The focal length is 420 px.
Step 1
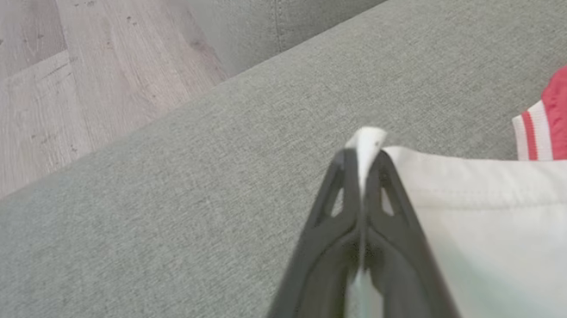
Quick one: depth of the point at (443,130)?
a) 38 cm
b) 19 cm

b)

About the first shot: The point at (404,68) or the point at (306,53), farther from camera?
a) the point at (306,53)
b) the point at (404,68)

a)

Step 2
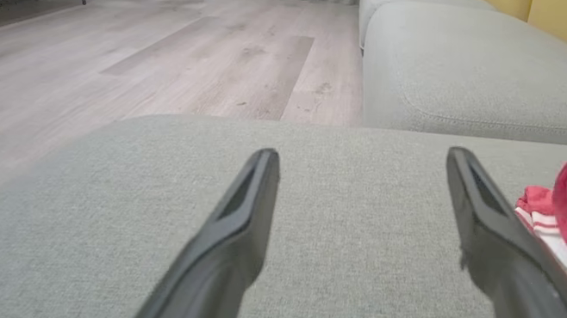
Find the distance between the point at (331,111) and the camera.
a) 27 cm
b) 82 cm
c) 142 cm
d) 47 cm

c)

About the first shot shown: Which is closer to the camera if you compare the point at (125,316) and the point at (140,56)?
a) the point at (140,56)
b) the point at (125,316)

b)

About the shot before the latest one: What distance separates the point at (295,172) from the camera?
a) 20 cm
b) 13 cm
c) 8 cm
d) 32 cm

a)

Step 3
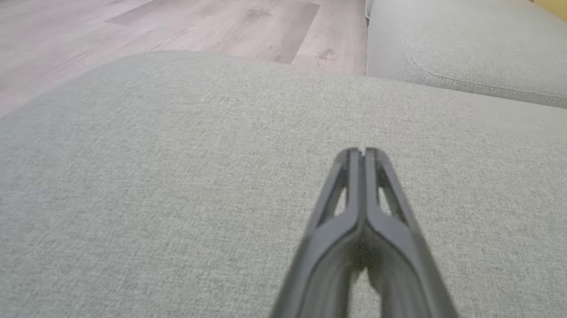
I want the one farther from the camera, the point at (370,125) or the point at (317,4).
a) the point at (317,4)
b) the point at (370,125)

a)

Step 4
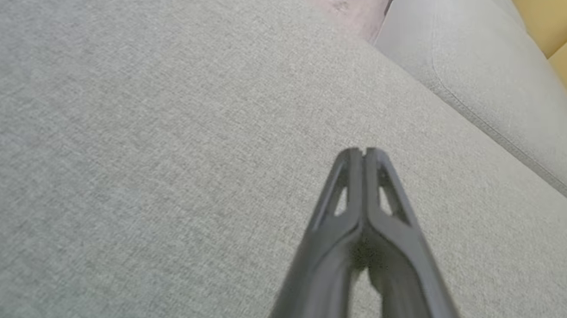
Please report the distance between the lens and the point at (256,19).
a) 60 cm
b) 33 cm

b)

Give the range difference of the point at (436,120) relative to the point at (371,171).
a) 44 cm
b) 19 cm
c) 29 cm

c)

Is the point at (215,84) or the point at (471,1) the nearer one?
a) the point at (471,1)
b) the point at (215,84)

b)

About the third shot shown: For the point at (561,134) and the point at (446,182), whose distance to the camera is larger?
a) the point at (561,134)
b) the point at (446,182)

a)

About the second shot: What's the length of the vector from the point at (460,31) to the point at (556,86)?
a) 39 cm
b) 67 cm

a)

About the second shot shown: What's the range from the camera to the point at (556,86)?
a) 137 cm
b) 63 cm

b)

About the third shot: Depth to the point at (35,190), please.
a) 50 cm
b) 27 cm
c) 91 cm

b)

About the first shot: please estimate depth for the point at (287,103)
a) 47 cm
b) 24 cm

b)

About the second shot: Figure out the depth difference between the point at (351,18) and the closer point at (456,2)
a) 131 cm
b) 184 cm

a)

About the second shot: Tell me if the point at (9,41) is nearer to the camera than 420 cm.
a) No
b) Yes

b)

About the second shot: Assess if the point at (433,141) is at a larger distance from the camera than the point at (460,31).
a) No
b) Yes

a)

